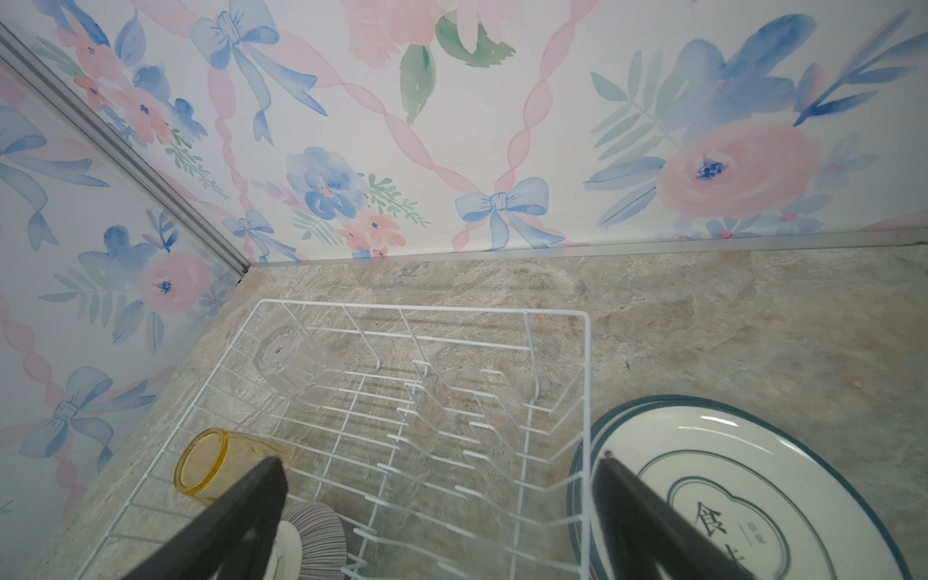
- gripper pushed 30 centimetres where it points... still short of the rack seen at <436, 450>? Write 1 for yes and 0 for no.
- 0
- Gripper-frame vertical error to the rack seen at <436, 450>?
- 24.0 centimetres down
